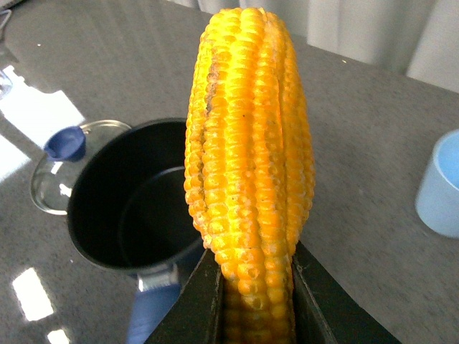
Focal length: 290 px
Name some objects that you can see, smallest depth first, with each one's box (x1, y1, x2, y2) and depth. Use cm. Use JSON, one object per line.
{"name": "light blue cup", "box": [415, 130, 459, 238], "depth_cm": 24.7}
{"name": "black pot", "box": [67, 119, 204, 332], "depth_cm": 35.5}
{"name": "glass pot lid", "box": [31, 120, 131, 215], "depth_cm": 42.2}

